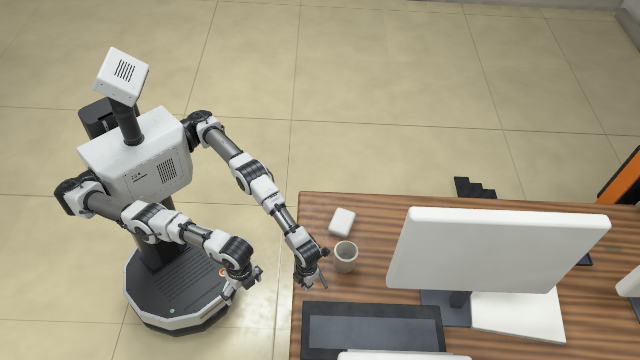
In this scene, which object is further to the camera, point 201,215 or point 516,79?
point 516,79

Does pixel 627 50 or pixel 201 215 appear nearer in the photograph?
pixel 201 215

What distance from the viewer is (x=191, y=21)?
13.853ft

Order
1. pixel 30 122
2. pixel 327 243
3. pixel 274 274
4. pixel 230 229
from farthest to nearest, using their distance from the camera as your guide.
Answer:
pixel 30 122, pixel 230 229, pixel 274 274, pixel 327 243

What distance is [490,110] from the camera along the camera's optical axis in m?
3.65

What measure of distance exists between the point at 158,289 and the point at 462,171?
2.11 m

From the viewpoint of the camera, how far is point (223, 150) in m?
1.60

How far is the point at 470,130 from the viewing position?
3490mm

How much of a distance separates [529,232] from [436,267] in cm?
31.0

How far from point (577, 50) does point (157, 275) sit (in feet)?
13.28

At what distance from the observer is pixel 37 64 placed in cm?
373.5

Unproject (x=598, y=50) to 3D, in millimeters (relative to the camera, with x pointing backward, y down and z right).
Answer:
(-4242, -1186, 2552)

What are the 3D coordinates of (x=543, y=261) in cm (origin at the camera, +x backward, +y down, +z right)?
(-145.8, 25.7, 70.4)

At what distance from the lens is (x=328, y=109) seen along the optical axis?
3562 millimetres

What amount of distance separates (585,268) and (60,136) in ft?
10.76

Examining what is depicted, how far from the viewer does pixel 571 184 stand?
10.492ft

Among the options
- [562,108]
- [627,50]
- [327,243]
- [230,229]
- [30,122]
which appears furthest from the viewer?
[627,50]

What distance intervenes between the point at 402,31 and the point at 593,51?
1747 mm

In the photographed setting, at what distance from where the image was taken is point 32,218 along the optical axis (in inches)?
110.88

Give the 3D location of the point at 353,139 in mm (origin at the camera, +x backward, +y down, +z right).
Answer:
(-3371, -295, 244)

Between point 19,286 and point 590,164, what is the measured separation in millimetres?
3742

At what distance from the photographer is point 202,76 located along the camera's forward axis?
3.74m

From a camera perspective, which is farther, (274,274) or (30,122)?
(30,122)
